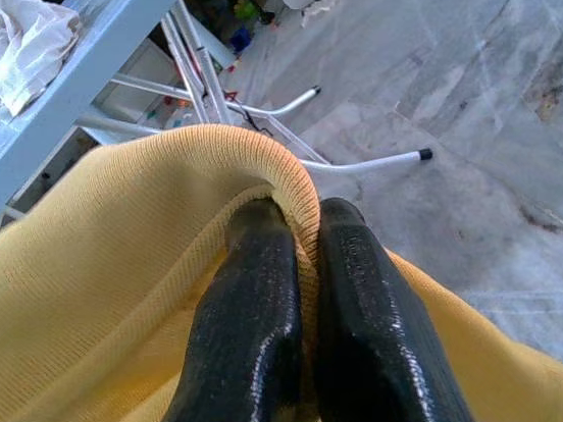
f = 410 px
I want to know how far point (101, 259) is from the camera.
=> 9.8 centimetres
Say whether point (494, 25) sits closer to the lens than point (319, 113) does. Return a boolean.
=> true
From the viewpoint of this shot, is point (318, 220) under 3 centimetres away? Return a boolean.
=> false
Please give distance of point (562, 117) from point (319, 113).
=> 66.1 centimetres
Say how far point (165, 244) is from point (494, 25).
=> 121.2 centimetres
